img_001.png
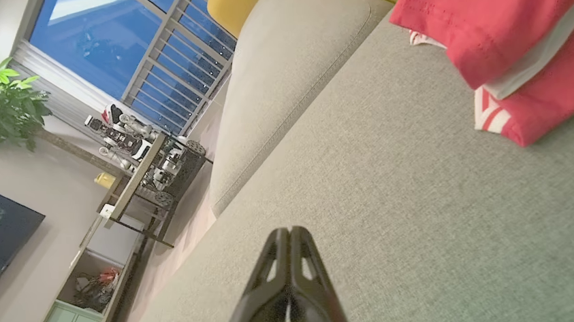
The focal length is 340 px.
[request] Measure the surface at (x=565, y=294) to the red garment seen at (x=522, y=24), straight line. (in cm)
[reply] 11.2
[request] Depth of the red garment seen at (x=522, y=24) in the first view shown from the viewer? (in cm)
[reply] 15.0
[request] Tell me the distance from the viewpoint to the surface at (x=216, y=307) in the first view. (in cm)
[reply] 32.1
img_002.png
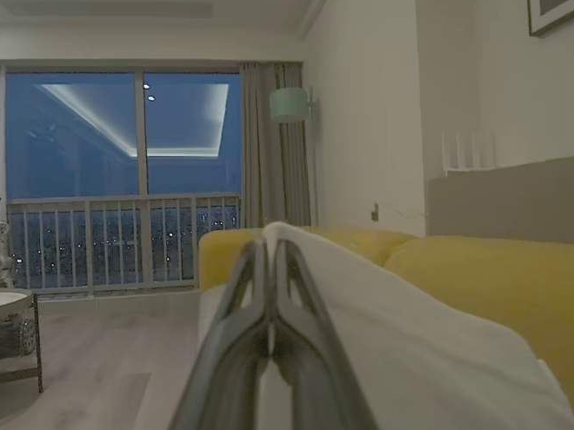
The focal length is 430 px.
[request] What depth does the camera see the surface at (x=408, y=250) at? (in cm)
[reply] 135.5
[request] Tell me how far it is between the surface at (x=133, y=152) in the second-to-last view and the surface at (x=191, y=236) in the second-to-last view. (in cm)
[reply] 131.9
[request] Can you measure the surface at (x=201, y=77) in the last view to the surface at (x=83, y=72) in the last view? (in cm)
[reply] 100.7
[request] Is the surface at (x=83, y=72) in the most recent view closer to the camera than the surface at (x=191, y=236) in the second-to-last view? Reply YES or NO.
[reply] NO
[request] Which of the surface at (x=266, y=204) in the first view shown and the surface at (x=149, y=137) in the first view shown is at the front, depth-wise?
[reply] surface at (x=266, y=204) in the first view shown
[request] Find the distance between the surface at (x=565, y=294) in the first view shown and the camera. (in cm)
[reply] 11.9
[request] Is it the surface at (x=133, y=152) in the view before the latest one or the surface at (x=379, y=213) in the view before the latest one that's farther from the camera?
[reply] surface at (x=133, y=152) in the view before the latest one
